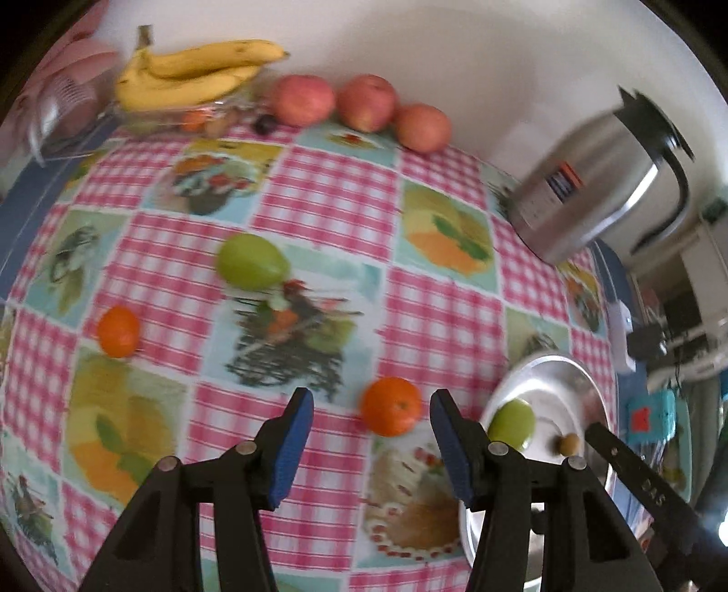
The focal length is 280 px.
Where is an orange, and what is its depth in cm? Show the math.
Position in the image: (391, 405)
Edges: (388, 376), (394, 437)
Apparent size = √((394 - 388)² + (437 - 376)²) = 61 px
Actual size ≈ 3.8 cm
Depth = focal length · actual size / apparent size = 280 · 3.8 / 61 = 17.4 cm
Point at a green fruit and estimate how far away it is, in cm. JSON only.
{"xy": [253, 262], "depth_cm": 16.6}
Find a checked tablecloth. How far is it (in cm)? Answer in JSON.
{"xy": [328, 191], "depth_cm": 23.8}
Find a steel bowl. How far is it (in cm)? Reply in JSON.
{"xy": [587, 387], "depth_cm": 22.9}
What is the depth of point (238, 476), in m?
0.06
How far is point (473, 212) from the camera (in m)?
0.29
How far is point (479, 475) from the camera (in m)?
0.07
